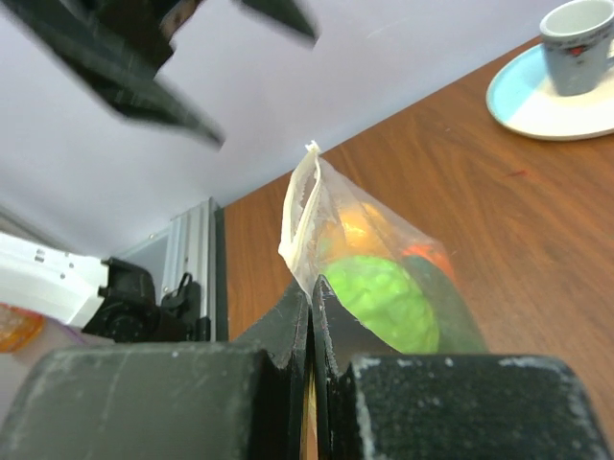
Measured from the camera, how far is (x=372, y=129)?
0.619 metres

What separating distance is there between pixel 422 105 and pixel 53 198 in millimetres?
645

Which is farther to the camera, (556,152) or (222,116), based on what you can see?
(222,116)

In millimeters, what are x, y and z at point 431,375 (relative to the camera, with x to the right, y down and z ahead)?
(10, 12, 32)

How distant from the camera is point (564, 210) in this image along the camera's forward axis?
0.385 meters

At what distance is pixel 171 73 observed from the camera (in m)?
0.541

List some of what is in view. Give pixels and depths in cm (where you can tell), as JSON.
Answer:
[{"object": "saucer", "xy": [545, 113], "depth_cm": 46.0}, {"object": "whitish top strip", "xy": [305, 206]}]

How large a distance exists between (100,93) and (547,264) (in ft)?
1.284

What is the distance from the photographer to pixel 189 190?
69.0cm

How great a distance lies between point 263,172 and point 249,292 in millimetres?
254

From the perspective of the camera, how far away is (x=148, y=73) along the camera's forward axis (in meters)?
0.192

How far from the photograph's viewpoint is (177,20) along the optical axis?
0.796ft

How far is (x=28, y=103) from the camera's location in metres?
0.538

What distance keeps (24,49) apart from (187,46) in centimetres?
20.8

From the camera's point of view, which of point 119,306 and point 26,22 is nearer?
point 26,22

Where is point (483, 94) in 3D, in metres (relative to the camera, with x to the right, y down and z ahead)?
(0.247, -0.208, 0.548)

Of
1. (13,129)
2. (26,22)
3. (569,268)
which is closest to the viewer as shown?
(26,22)

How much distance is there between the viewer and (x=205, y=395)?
0.031 metres
